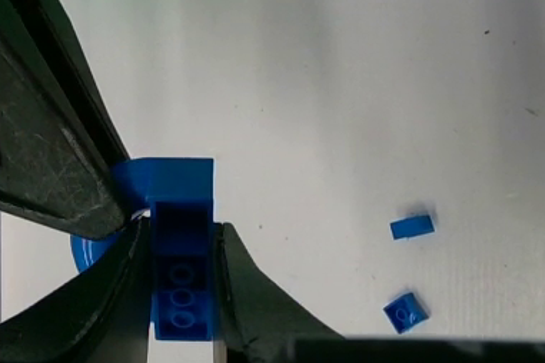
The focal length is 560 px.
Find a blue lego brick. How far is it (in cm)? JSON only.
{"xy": [415, 226], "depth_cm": 28.9}
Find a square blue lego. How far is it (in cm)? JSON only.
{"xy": [405, 312], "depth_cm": 29.5}
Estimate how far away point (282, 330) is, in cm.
7.9
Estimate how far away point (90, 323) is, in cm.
8.1
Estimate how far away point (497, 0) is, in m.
0.27
